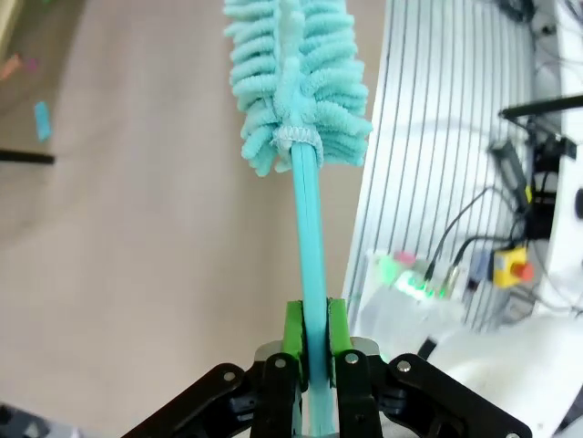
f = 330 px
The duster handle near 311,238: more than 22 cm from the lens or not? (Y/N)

N.

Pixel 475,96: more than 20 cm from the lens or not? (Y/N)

Y.

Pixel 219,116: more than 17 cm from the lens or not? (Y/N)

Y.

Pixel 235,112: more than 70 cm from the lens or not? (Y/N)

N.

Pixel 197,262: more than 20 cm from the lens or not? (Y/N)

Y.

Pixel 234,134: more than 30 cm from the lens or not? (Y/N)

Y.

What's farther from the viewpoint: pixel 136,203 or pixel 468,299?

I'd go with pixel 468,299.

